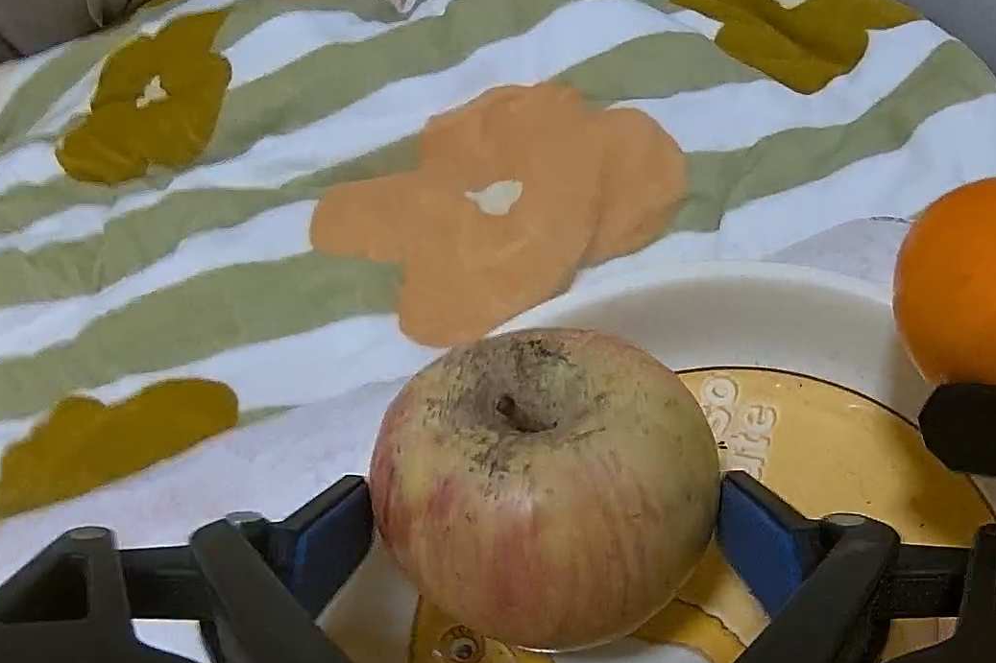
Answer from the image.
If the robot grabbed at the view's centre and missed the plate at (787, 312), on which side of the plate at (787, 312) did that attempt land, left or right?
Answer: left
Would it be wrong to say the part of the plate at (787, 312) is in the left half of the picture?
Answer: yes
